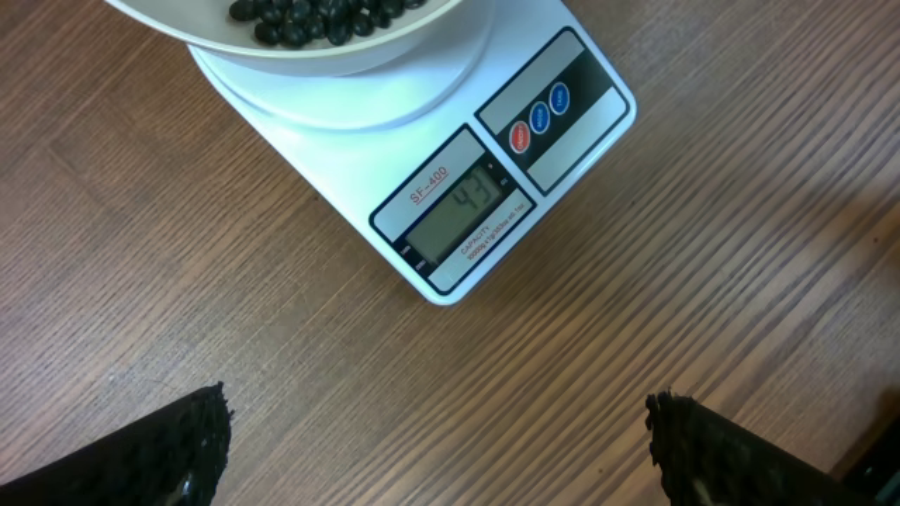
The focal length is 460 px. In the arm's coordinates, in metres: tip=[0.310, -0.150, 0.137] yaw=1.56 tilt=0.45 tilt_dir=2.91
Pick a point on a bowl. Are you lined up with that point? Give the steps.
Bowl: pixel (355, 58)
Spot straight below the gripper: (419, 311)
Gap right in the image ≈ -0.025 m
Gap up in the image ≈ 0.095 m
Image right, in the arm's axes = (cos(yaw), sin(yaw)) = (cos(1.56), sin(1.56)) = (0.011, 1.000)
Image up, in the arm's axes = (-sin(yaw), cos(yaw)) = (-1.000, 0.011)
Move = gap right × image right + gap up × image up = -0.025 × (0.011, 1.000) + 0.095 × (-1.000, 0.011) = (-0.095, -0.024) m
Goal = tip + move = (0.310, -0.150) + (-0.095, -0.024) = (0.215, -0.174) m
Distance to move = √((-0.095)² + (-0.024)²) = 0.098 m
Lined up (within 0.02 m)? 0.098 ≥ 0.02, so no
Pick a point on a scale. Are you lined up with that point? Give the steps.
Scale: pixel (442, 142)
Spot straight below the gripper: (419, 311)
Gap right in the image ≈ 0.009 m
Gap up in the image ≈ 0.085 m
Image right, in the arm's axes = (cos(yaw), sin(yaw)) = (cos(1.56), sin(1.56)) = (0.011, 1.000)
Image up, in the arm's axes = (-sin(yaw), cos(yaw)) = (-1.000, 0.011)
Move = gap right × image right + gap up × image up = 0.009 × (0.011, 1.000) + 0.085 × (-1.000, 0.011) = (-0.085, 0.010) m
Goal = tip + move = (0.310, -0.150) + (-0.085, 0.010) = (0.225, -0.140) m
Distance to move = √((-0.085)² + 0.010²) = 0.086 m
Lined up (within 0.02 m)? 0.086 ≥ 0.02, so no
